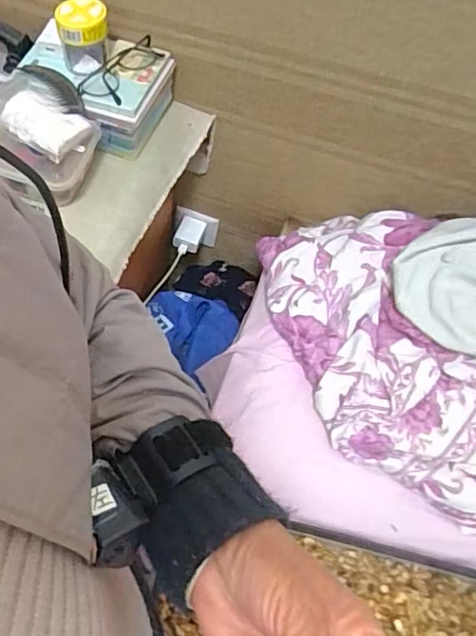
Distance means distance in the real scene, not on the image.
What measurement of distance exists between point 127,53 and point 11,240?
609mm

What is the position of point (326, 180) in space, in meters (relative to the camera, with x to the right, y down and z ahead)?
(0.122, -0.205, 0.861)

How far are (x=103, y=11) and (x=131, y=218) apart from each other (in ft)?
0.84

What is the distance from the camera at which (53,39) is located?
0.70 m

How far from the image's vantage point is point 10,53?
0.74m

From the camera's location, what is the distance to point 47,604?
0.692 ft

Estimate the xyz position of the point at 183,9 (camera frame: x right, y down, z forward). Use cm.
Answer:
(-7.4, -38.8, 68.6)

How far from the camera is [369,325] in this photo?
29.32 inches

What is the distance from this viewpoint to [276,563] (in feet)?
0.86

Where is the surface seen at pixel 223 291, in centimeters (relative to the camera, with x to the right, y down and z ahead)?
(-3.9, -5.2, 109.8)

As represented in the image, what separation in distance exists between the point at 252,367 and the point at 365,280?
190 millimetres

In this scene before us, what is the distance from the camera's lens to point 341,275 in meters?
0.79

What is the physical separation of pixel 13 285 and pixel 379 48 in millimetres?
604

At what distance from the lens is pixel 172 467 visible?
29.8 cm

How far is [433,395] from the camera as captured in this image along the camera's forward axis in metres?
0.72

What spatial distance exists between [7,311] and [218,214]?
0.83m

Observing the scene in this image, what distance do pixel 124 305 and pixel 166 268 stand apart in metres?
0.66

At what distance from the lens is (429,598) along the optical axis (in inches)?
25.91
